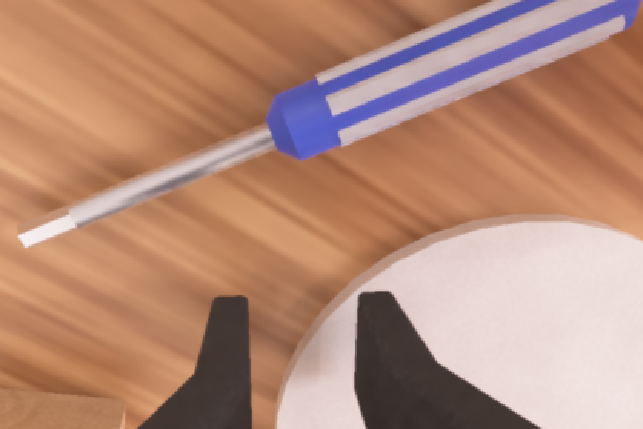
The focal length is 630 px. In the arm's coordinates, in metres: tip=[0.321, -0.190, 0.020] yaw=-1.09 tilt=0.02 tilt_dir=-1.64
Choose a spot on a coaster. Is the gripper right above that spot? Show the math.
Coaster: at (528, 343)
Where the gripper would land: (297, 319)
Error right in the picture: about 0.047 m
Error up in the picture: about -0.005 m
Picture right, in the arm's axes = (cos(yaw), sin(yaw)) = (cos(-1.09), sin(-1.09)) = (0.462, -0.887)
Picture up, in the arm's axes = (-sin(yaw), cos(yaw)) = (0.887, 0.462)
Move = error right * picture right + error up * picture up = 0.047 * (0.462, -0.887) + (-0.005) * (0.887, 0.462) = (0.017, -0.044) m
New position = tip + move = (0.321, -0.190) + (0.017, -0.044) = (0.338, -0.234) m
Length of the move = sqrt(0.017^2 + (-0.044)^2) = 0.047 m
Lined up (within 0.02 m)? 0.047 >= 0.02, so no
